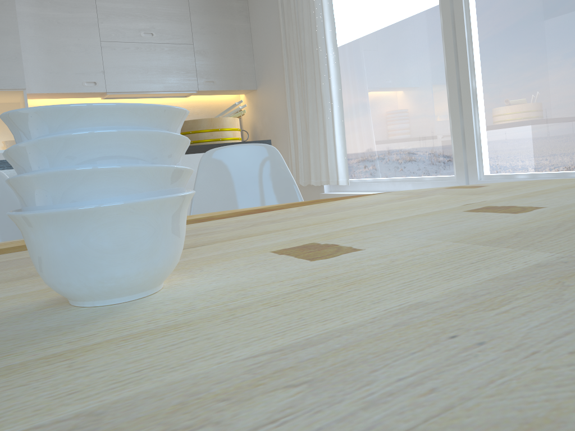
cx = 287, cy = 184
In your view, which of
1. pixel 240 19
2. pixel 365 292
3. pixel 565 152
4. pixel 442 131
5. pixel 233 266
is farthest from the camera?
pixel 240 19

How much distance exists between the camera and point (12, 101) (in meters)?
4.04

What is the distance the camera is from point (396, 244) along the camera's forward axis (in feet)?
1.72

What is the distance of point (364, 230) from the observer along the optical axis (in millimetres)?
643

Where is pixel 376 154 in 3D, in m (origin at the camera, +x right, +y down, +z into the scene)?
(0.64, -0.22, 3.58)

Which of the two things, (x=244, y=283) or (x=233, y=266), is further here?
(x=233, y=266)

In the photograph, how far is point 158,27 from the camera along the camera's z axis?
432 cm

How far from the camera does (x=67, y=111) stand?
36 cm

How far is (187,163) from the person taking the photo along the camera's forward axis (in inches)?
92.7

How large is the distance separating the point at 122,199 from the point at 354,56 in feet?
11.4

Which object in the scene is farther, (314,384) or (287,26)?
(287,26)

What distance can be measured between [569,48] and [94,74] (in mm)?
3373

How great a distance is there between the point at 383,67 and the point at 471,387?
3.38 m

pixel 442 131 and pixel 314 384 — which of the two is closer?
pixel 314 384

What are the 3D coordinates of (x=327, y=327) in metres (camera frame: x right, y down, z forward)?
(0.02, 0.08, 0.29)

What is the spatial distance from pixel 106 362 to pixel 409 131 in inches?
125

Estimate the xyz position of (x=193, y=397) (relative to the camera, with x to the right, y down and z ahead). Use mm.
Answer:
(-42, 94, 220)

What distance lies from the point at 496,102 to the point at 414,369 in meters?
2.75

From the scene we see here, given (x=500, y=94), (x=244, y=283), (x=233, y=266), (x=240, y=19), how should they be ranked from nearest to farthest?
(x=244, y=283), (x=233, y=266), (x=500, y=94), (x=240, y=19)

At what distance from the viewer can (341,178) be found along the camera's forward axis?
12.0 feet

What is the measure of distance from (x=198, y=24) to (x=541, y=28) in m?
3.00

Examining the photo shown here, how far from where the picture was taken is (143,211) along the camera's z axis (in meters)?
0.38

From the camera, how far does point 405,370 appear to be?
0.22m
